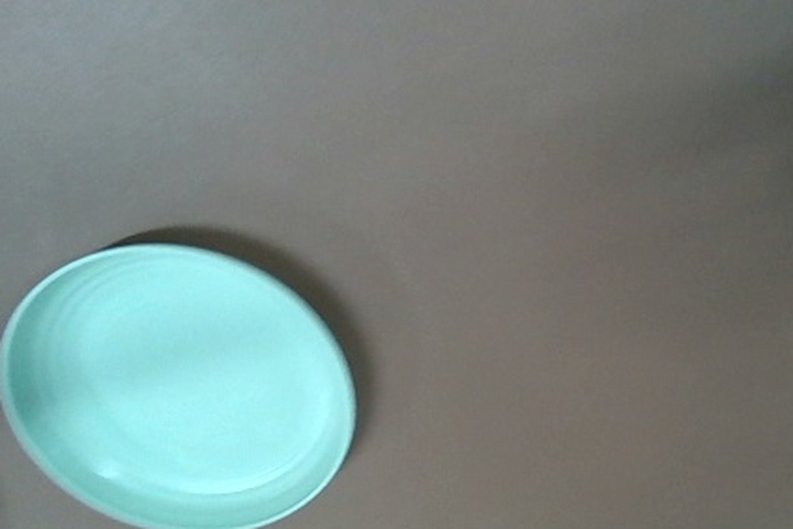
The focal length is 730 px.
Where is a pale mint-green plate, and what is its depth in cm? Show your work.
Position in the image: (176, 387)
Edges: (0, 388), (352, 388)
Span in pixels = 352 - 0 = 352 px
True span ≈ 19.8 cm
Depth = focal length · true span / span in pixels = 730 · 19.8 / 352 = 41.1 cm
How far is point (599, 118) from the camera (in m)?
0.383
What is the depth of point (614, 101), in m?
0.379
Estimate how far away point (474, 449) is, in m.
0.473
